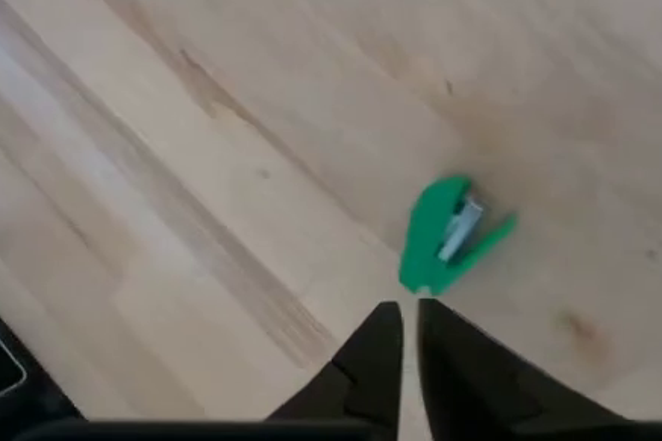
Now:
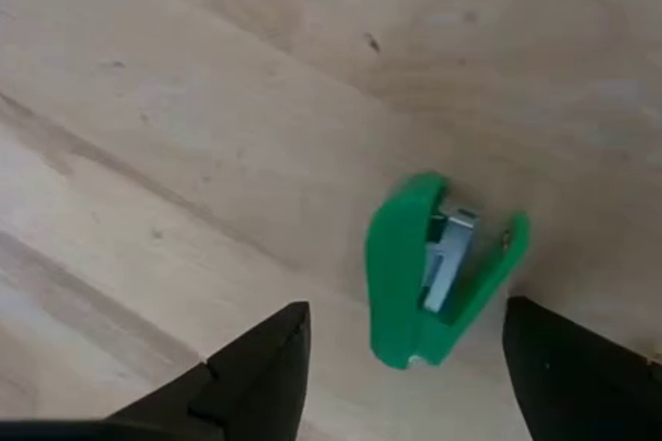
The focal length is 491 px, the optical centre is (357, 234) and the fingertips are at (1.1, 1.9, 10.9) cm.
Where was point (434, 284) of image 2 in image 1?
[448, 242]
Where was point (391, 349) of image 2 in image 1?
[410, 279]
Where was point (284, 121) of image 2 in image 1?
[378, 118]
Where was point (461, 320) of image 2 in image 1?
[458, 269]
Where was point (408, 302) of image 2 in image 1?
[429, 251]
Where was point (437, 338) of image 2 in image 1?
[441, 277]
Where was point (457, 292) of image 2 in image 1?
[460, 251]
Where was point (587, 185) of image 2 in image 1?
[556, 203]
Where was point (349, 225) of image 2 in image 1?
[402, 195]
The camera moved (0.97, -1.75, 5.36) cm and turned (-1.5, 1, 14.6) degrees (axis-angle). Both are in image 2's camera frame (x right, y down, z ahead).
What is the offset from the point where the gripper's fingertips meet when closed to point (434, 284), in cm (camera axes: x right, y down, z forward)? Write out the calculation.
Same point in image 1: (448, 242)
Lens distortion: small
Corrected for the turn = (448, 242) rotated by (1.5, -1, -14.6) degrees = (437, 207)
Shift in y = 207 − 284 = -77 px
Pixels from centre = 207 − 234 = -27 px
Depth = (focal length × move down − pixels from centre × move ahead) ÷ shift = (491 × (-1.75) − (-27) × 5.36) ÷ (-77) = (-859.25 − (-144.72)) ÷ (-77) = -714.53 ÷ (-77) = 9.3 cm
Right of the camera = (x − centre x) × depth ÷ focal length = (434 − 357) × 9.3 ÷ 491 = 1.5 cm
Down from the camera = (y − centre y) × depth ÷ focal length = (284 − 234) × 9.3 ÷ 491 = 0.9 cm
Offset = (right, down, depth) − fingertips = (1.5, 0.9, 9.3) − (1.1, 1.9, 10.9) = (0.4, -1.0, -1.6) cm
Between the fingers? maybe
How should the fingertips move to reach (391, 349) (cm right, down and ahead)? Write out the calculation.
Same point in image 1: (410, 279)
Lens distortion: small
Corrected for the turn = (410, 279) rotated by (1.5, -1, -14.6) degrees = (409, 252)
Shift in y = 252 − 349 = -97 px
Pixels from centre = 252 − 234 = 18 px
Depth = (focal length × move down − pixels from centre × move ahead) ÷ shift = (491 × (-1.75) − 18 × 5.36) ÷ (-97) = (-859.25 − 96.48) ÷ (-97) = -955.73 ÷ (-97) = 9.9 cm
Right of the camera = (x − centre x) × depth ÷ focal length = (391 − 357) × 9.9 ÷ 491 = 0.7 cm
Down from the camera = (y − centre y) × depth ÷ focal length = (349 − 234) × 9.9 ÷ 491 = 2.3 cm
Offset = (right, down, depth) − fingertips = (0.7, 2.3, 9.9) − (1.1, 1.9, 10.9) = (-0.4, 0.4, -1.0) cm
Between the fingers? yes
